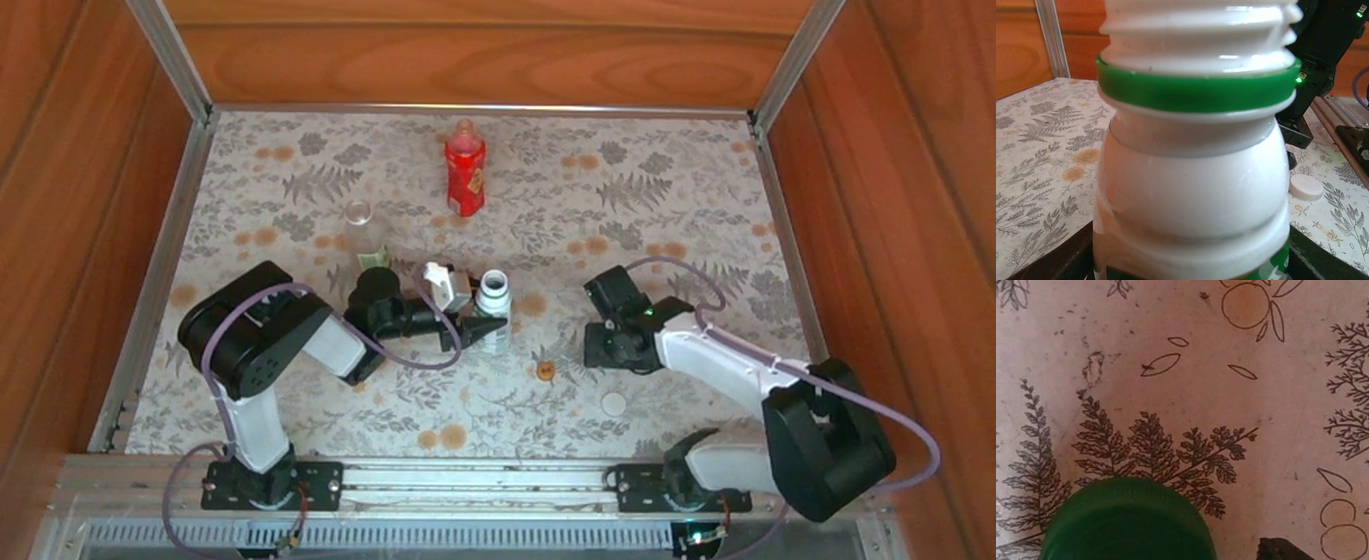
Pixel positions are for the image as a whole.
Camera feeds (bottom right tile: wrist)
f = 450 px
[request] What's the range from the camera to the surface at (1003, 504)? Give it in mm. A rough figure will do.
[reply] 101
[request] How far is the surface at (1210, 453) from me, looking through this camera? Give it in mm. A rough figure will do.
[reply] 104
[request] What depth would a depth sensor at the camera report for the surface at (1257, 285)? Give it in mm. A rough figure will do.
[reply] 98
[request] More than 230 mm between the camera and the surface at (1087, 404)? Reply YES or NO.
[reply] NO
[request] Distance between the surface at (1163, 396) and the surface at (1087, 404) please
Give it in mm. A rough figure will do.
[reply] 17
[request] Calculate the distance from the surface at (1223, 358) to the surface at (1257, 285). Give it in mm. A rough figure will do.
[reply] 17
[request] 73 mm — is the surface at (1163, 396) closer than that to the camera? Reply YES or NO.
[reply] NO
